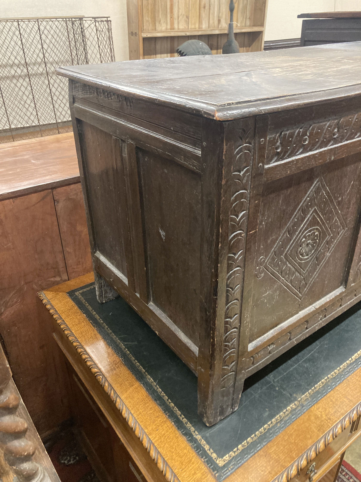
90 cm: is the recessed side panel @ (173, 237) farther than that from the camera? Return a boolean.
true
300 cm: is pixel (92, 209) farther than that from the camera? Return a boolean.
false
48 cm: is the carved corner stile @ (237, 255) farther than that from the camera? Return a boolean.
true
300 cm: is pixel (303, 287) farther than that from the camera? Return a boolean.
false
